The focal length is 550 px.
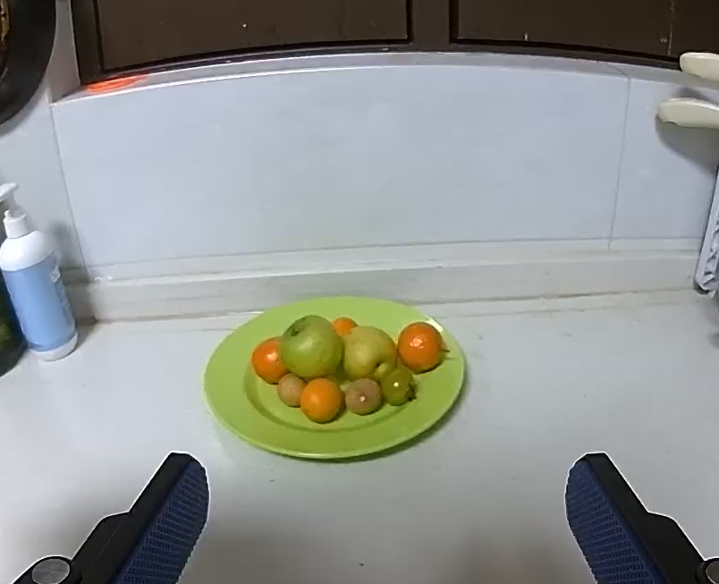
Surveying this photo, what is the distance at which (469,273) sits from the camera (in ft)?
1.890

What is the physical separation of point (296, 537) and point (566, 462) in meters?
0.204

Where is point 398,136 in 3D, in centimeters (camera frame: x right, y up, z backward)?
(3.7, 15.1, -52.1)

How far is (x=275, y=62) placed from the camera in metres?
0.525

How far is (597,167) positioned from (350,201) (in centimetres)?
26.5

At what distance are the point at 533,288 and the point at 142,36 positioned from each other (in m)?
0.511

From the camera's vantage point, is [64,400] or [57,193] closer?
[64,400]

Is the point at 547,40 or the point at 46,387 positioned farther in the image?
the point at 547,40

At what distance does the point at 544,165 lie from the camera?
1.760 feet

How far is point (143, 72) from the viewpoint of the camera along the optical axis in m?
0.536

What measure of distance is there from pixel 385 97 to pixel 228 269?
9.56 inches

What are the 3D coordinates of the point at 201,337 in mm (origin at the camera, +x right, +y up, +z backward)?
(-164, -47, -555)

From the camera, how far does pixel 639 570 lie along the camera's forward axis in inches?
2.96

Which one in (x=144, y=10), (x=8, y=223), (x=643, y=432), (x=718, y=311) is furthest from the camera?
(x=718, y=311)

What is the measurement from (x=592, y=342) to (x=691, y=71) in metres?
0.291

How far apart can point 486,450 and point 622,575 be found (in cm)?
33.0

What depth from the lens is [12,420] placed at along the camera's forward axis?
43.9 centimetres

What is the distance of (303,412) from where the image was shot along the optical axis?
425 millimetres

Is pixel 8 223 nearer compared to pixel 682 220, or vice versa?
pixel 8 223

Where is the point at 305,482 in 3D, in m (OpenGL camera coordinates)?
(-0.040, -0.137, -0.380)

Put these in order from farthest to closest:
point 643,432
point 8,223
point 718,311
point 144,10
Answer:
1. point 718,311
2. point 144,10
3. point 8,223
4. point 643,432

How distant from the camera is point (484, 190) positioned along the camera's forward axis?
1.804 ft

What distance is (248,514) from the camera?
0.355m
